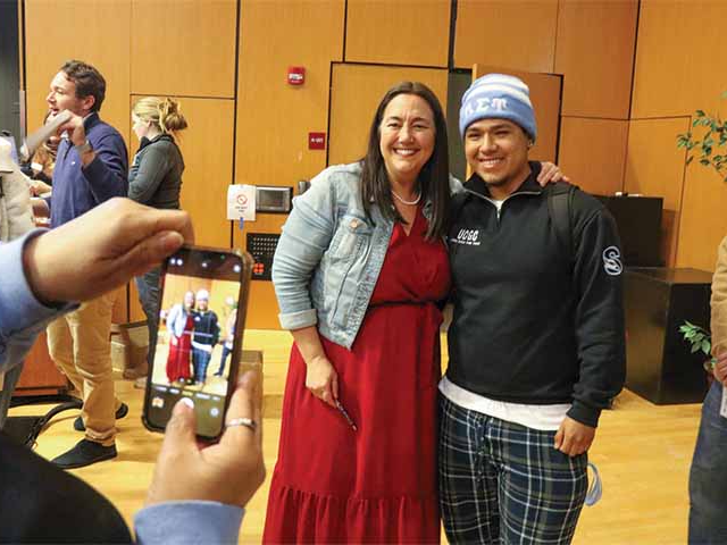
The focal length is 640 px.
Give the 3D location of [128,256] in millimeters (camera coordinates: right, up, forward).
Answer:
(-241, 17, 660)

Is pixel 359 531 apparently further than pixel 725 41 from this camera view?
No

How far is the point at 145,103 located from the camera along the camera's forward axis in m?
3.46

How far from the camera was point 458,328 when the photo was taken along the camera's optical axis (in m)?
1.69

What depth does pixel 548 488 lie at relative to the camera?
1.57 m

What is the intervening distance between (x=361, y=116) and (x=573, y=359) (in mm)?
4306

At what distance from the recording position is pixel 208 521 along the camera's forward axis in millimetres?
598

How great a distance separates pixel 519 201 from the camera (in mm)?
1653

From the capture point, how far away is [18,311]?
2.00 ft

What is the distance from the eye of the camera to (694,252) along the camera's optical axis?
16.5ft

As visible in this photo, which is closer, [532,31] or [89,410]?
[89,410]

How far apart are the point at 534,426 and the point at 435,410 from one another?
0.96ft

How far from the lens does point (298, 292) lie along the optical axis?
1805 millimetres

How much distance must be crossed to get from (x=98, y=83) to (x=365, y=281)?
1.86 metres

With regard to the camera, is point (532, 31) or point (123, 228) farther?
point (532, 31)

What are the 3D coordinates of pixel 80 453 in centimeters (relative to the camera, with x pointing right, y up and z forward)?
(-130, -83, 296)

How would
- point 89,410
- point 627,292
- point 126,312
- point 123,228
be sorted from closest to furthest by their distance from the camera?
point 123,228 → point 89,410 → point 627,292 → point 126,312

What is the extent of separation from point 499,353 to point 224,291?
38.1 inches

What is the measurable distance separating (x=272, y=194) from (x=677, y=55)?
3.58 m

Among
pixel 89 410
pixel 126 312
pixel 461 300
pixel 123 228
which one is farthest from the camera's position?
pixel 126 312

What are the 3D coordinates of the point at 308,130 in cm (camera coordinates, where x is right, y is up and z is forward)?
(-47, 123, 550)

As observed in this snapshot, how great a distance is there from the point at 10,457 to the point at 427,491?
4.57ft

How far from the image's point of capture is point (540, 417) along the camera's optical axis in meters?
1.57
